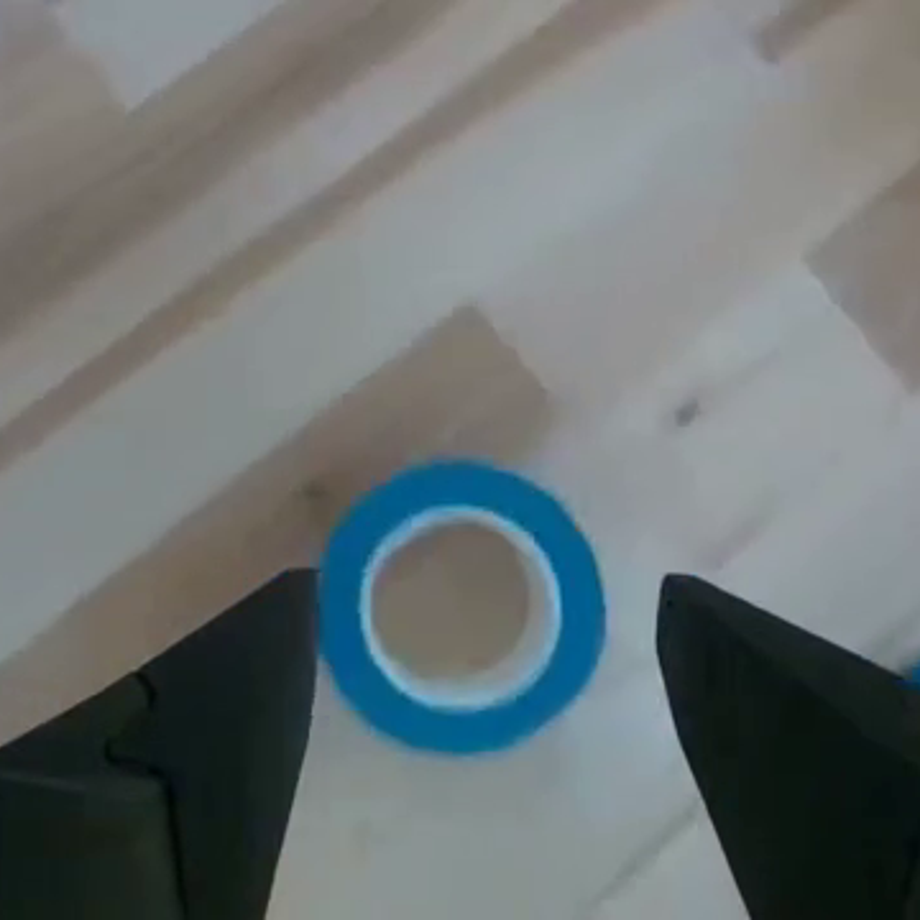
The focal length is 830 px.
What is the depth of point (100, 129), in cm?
20.0
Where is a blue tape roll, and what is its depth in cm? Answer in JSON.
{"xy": [453, 489], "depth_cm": 17.5}
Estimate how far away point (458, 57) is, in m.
0.207
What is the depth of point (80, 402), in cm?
19.5
